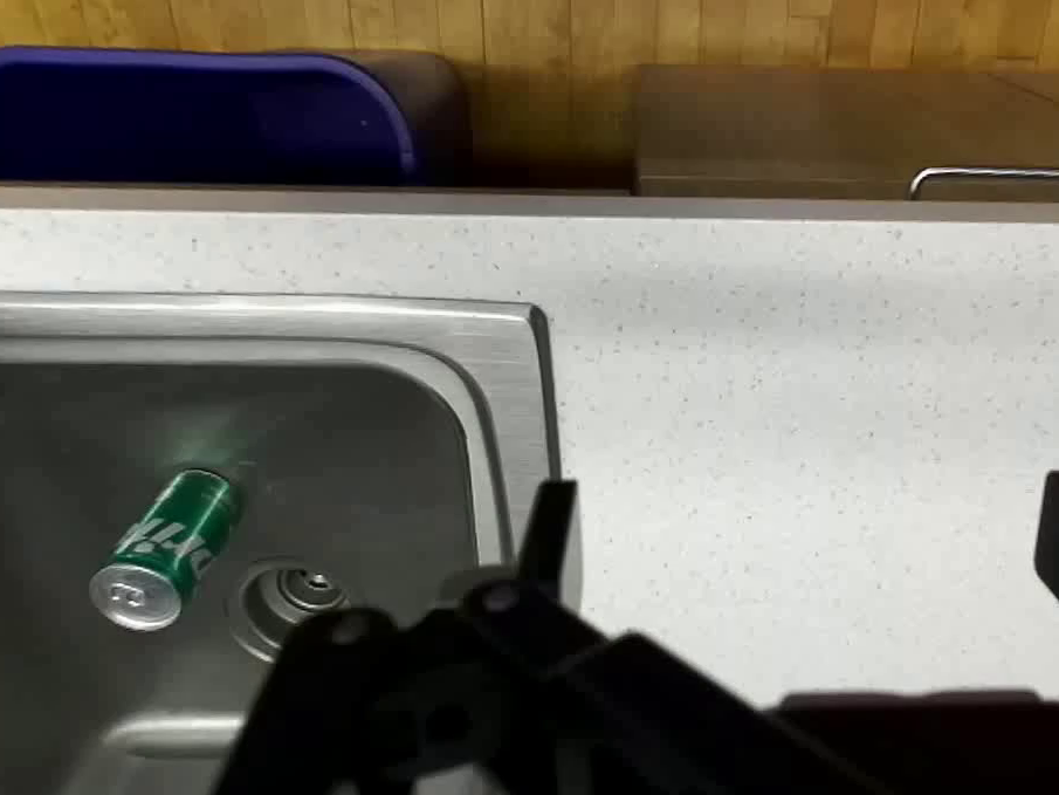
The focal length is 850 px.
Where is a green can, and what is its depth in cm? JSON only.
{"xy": [144, 586], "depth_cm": 53.0}
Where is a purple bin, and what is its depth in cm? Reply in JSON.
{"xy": [66, 114], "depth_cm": 78.7}
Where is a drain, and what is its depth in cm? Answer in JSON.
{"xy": [284, 594], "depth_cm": 71.6}
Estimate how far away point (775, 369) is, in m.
0.435
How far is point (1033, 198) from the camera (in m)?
0.509
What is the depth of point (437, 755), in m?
0.106
